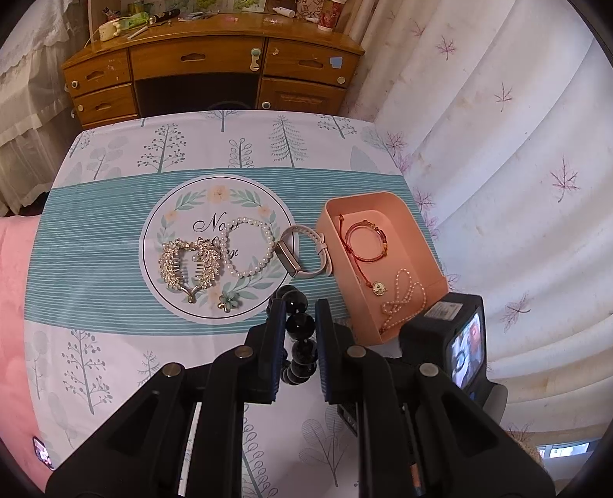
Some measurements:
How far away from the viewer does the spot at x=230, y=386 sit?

Approximately 62 millimeters.

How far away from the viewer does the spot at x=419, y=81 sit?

Approximately 439 millimeters.

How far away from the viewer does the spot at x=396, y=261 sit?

Approximately 323 millimeters.

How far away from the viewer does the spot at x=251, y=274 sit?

Approximately 264 millimeters.

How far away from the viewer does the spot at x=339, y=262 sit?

Approximately 271 millimeters.

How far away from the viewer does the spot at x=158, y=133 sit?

Approximately 324 millimeters.

